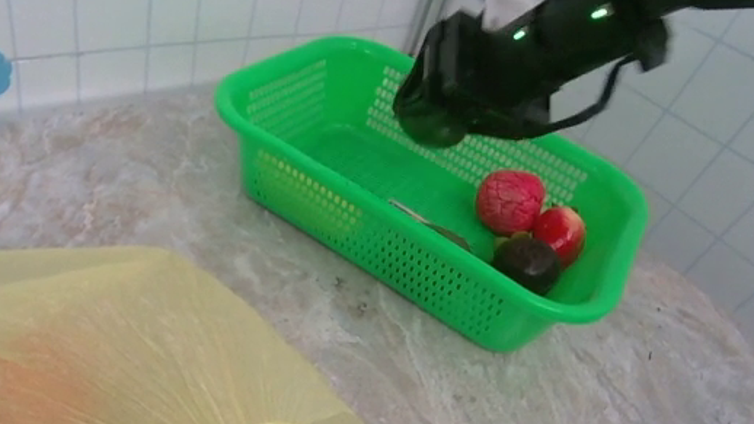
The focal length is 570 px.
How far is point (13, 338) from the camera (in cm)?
25.2
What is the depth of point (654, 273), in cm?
63.6
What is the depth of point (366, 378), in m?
0.440
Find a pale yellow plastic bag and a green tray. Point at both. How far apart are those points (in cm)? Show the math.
Pale yellow plastic bag: pixel (56, 373), depth ≈ 25.2 cm
Green tray: pixel (303, 190), depth ≈ 48.0 cm
Offset in the image plane ≈ 15.6 cm
Depth offset = 48.0 - 25.2 = 22.8 cm
Distance = sqrt(offset in the image plane^2 + depth offset^2) = sqrt(15.6^2 + 22.8^2) = 27.6 cm
